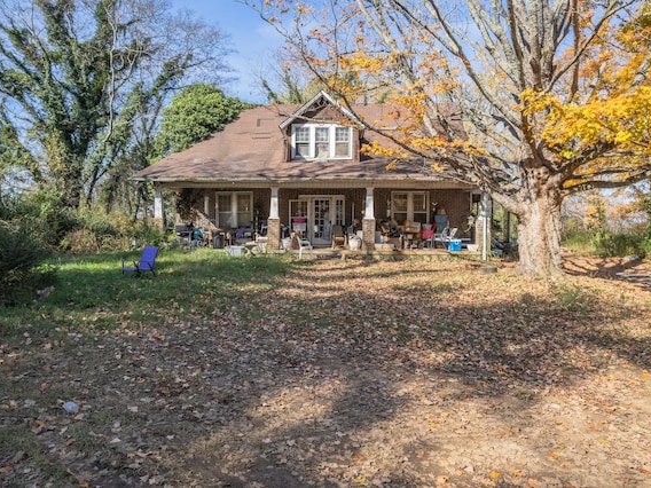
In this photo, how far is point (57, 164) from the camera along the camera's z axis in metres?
19.9

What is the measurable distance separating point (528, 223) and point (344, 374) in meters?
8.34

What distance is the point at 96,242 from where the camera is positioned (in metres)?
17.4

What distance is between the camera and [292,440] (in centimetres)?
406

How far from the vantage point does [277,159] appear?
65.2ft

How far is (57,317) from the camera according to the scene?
7.34 metres

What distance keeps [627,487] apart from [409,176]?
1469cm

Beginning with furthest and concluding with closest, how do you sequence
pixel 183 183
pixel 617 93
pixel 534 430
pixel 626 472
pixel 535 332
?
1. pixel 183 183
2. pixel 617 93
3. pixel 535 332
4. pixel 534 430
5. pixel 626 472

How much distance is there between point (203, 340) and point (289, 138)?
13897mm

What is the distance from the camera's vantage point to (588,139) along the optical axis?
8768mm

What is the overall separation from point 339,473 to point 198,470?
1.11 meters

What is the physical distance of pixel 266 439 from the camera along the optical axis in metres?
4.08

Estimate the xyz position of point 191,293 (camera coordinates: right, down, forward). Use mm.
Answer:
(-2901, 1082, 9806)

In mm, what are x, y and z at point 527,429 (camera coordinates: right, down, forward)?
(1923, 1759, 4307)

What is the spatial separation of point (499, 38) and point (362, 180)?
7666 millimetres

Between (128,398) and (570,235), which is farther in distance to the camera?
(570,235)

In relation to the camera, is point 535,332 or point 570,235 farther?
point 570,235

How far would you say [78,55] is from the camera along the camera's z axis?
24.0 metres

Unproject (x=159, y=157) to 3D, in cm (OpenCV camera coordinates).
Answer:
(-870, -455, 2369)

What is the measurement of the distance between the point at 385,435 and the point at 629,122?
8.18 meters

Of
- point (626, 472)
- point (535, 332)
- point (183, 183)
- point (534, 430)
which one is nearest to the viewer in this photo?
point (626, 472)

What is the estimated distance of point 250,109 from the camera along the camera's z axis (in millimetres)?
24901

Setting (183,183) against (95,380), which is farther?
(183,183)
